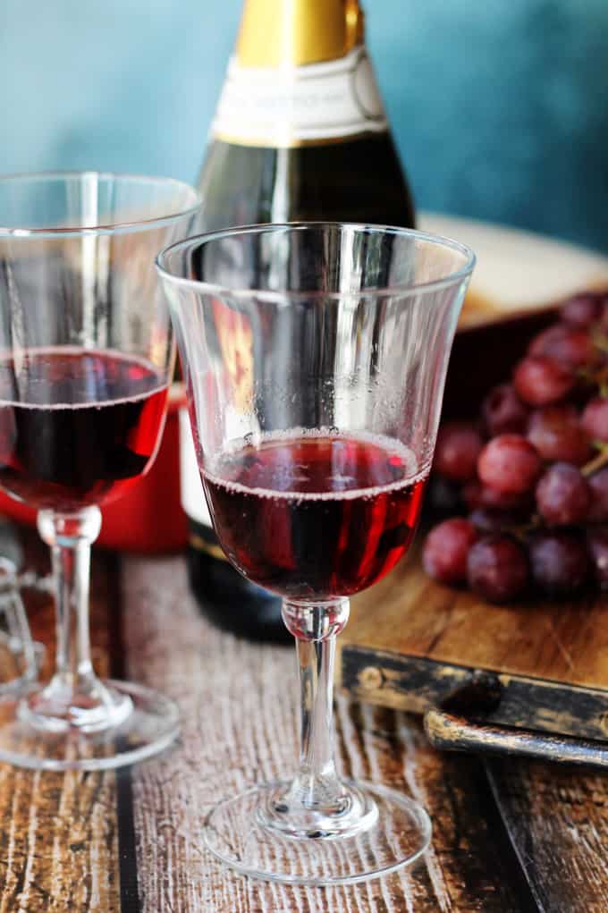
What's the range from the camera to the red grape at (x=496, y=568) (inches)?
Around 23.9 inches.
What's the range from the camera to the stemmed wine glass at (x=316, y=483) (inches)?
Around 19.6 inches.
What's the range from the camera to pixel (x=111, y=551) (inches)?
Around 28.5 inches.
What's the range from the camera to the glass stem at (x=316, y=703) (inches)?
Around 21.0 inches.
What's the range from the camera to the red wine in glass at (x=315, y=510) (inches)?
Around 19.5 inches.
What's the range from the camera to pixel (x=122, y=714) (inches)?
Around 23.8 inches.
